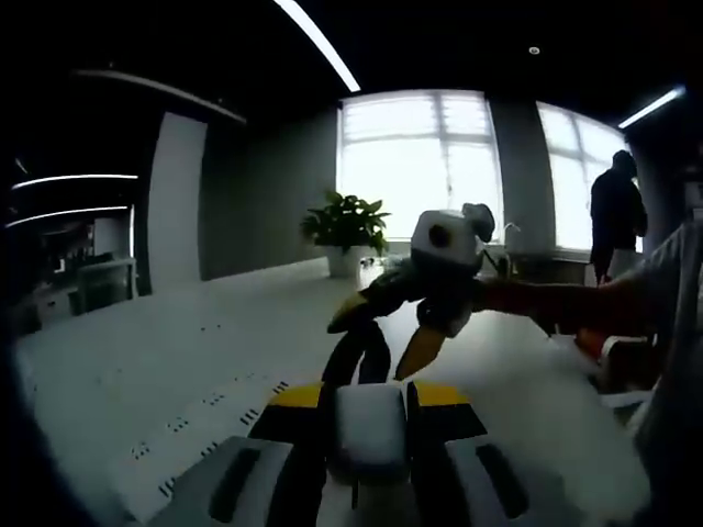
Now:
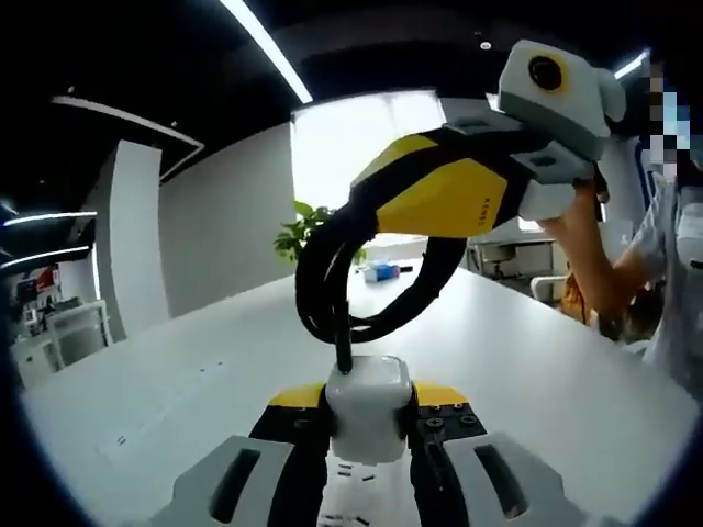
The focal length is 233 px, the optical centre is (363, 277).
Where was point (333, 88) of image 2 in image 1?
[382, 80]
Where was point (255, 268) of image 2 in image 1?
[288, 246]
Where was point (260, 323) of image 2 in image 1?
[269, 297]
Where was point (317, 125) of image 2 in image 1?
[364, 116]
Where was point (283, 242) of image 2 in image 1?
[310, 225]
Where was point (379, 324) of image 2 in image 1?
moved
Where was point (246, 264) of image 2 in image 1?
[281, 241]
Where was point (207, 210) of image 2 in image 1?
[248, 185]
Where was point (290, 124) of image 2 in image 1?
[337, 110]
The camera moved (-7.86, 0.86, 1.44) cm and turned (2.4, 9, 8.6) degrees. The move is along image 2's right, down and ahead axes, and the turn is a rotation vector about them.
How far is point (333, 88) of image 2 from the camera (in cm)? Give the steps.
Match in image 1: (382, 80)
Lens distortion: too large to triangulate
Depth ≈ 199.3 cm
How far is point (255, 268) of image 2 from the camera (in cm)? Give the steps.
Match in image 1: (288, 246)
Lens distortion: too large to triangulate
Depth ≈ 240.8 cm
